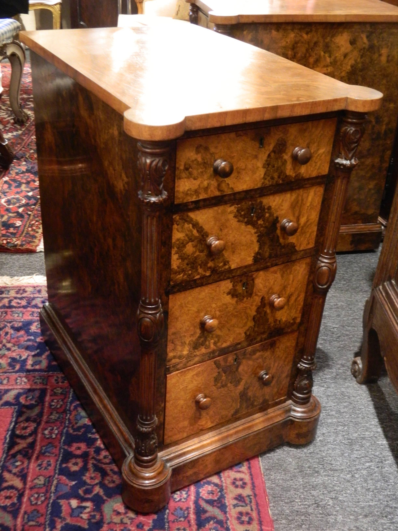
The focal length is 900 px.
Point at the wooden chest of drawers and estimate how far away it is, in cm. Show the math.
Pixel: (189, 240)
Edge pixels: (178, 21), (196, 478)
Size in the image = √((196 − 178)² + (478 − 21)²) = 457 px
Physical size ≈ 88.5 cm
Distance from the camera = focal length × physical size / size in the image = 900 × 88.5 / 457 = 174.3 cm
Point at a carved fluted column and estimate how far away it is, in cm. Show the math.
Pixel: (148, 330)
Edge pixels: (146, 510), (154, 144)
Size in the image = √((154 − 146)² + (510 − 144)²) = 366 px
Physical size ≈ 66.0 cm
Distance from the camera = focal length × physical size / size in the image = 900 × 66.0 / 366 = 162.3 cm
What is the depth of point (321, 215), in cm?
177.7
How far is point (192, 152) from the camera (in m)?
1.536
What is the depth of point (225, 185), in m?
1.609
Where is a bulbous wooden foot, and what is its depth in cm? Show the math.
Pixel: (145, 485)
Edge pixels: (123, 462), (164, 506)
Size in the image = √((164 − 123)² + (506 − 462)²) = 60 px
Physical size ≈ 11.8 cm
Distance from the camera = focal length × physical size / size in the image = 900 × 11.8 / 60 = 177.0 cm
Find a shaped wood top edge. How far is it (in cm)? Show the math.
Pixel: (190, 85)
Edge pixels: (23, 40), (378, 104)
Size in the image = √((378 − 23)² + (104 − 40)²) = 361 px
Physical size ≈ 66.3 cm
Distance from the camera = focal length × physical size / size in the image = 900 × 66.3 / 361 = 165.3 cm
